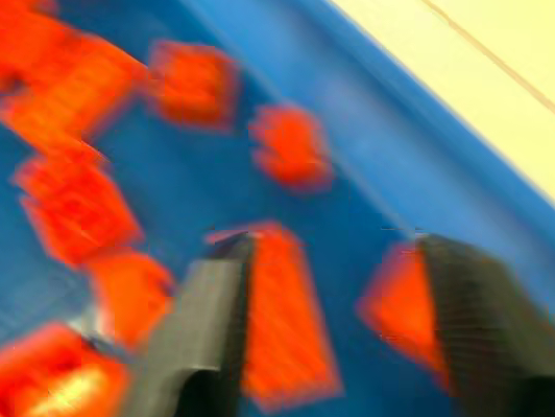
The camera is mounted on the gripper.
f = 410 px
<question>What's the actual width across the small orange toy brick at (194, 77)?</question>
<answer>4 centimeters</answer>
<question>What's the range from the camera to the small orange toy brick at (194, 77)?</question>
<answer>19 centimeters</answer>
